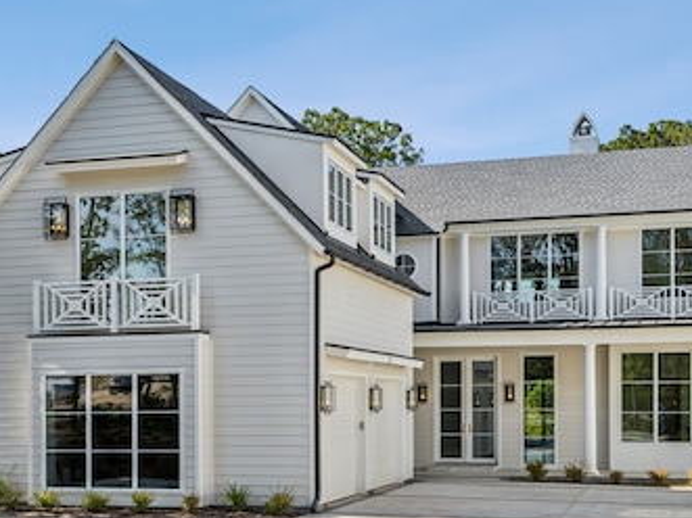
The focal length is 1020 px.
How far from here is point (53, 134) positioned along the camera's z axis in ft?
58.7

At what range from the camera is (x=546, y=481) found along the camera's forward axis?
22.5 metres

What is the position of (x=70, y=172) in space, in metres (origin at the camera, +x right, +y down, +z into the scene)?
(-4.80, -1.50, 17.72)

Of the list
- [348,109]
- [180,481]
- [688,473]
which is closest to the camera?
[180,481]

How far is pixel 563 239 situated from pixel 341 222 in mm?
6944

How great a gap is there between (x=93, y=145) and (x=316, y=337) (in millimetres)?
5276

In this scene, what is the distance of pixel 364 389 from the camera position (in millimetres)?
19278

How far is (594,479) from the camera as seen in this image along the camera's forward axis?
22.5 meters

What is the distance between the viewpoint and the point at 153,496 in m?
16.4

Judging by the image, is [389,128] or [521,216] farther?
[389,128]

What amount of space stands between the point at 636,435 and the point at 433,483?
4.91 meters

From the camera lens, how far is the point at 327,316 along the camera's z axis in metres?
16.9

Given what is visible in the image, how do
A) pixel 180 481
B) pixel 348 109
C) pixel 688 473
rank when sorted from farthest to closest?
pixel 348 109 → pixel 688 473 → pixel 180 481

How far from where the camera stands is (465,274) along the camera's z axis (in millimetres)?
24343

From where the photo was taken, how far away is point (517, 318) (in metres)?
24.1

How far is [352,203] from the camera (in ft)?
66.6

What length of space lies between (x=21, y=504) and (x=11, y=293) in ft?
12.1

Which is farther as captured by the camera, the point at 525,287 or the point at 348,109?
the point at 348,109

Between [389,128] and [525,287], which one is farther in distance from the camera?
[389,128]

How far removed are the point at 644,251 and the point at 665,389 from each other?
3178 millimetres

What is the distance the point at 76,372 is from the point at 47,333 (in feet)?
3.26

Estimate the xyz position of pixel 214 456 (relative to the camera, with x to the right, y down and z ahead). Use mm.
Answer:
(-2174, 3260, 16662)

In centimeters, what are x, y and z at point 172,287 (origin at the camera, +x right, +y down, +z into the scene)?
(-290, 47, 1699)
